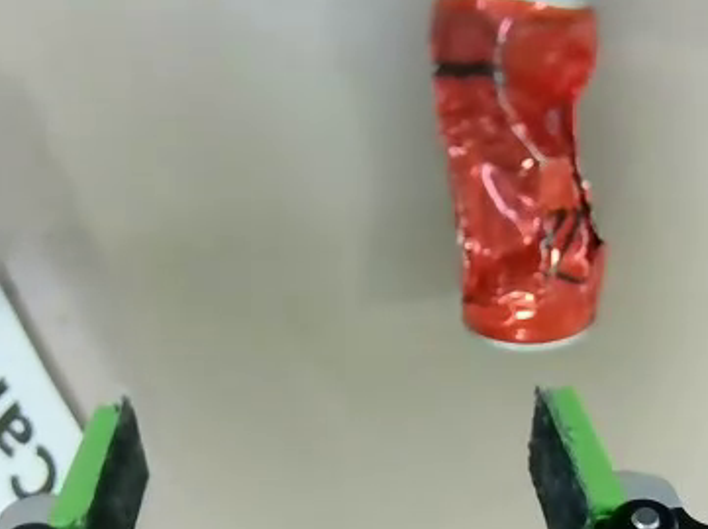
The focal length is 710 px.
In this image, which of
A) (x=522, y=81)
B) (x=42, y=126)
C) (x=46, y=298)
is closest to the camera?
(x=522, y=81)

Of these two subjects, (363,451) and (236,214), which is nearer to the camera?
(236,214)

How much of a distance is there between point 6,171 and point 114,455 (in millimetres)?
186

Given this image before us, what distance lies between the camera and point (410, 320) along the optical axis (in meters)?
0.294

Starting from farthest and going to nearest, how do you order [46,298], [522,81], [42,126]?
1. [46,298]
2. [42,126]
3. [522,81]

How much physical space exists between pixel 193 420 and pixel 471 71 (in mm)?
196

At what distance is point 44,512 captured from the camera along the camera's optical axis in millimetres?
111

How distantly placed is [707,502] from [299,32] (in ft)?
1.027

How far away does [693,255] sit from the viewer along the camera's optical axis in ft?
0.934

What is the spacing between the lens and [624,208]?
0.276m

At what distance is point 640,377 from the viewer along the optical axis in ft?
1.007

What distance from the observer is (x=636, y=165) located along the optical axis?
0.884 feet

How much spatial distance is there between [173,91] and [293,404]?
5.62 inches

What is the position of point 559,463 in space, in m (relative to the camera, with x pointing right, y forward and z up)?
(0.036, 0.119, -0.035)

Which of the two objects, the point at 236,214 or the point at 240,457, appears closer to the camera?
the point at 236,214

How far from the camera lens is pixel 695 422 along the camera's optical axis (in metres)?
0.318

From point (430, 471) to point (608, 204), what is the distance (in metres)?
0.145

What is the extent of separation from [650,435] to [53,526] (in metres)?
0.292

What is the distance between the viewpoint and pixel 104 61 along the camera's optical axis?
0.826 ft

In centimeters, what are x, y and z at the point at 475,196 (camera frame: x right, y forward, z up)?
(4.0, 23.2, 2.2)

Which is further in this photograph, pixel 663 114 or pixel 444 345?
pixel 444 345

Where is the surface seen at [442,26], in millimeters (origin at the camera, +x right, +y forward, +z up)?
(29, 219, 76)

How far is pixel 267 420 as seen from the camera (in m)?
0.312
